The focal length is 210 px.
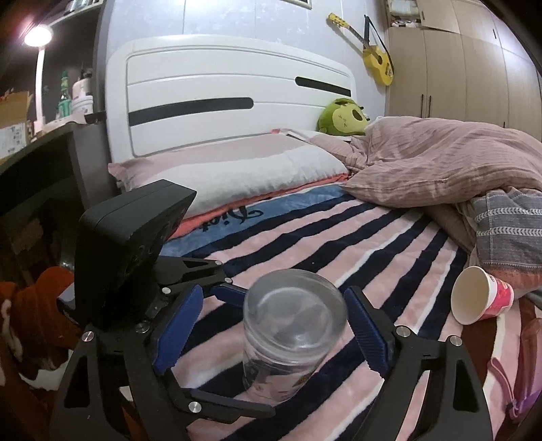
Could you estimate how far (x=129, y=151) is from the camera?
58.7 centimetres

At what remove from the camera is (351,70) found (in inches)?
46.87

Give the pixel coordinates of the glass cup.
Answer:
[293,334]

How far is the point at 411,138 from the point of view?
52.7 centimetres

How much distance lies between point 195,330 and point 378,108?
7.219 ft

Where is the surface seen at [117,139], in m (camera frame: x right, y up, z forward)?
(-0.544, 0.324, 0.538)

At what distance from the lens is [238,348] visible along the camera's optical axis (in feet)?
0.67

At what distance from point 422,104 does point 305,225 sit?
1998 millimetres

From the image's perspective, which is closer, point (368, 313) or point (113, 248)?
point (113, 248)

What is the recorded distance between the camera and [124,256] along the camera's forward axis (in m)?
0.07

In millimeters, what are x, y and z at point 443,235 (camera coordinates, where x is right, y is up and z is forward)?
(442, -11, 398)

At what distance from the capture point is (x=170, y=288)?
145 mm

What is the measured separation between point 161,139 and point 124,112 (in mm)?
192

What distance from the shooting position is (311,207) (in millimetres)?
481

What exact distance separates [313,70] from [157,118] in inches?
34.88

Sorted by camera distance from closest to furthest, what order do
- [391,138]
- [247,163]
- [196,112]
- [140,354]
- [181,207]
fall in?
[140,354]
[181,207]
[247,163]
[391,138]
[196,112]

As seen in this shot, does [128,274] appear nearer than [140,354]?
No

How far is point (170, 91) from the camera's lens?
584mm
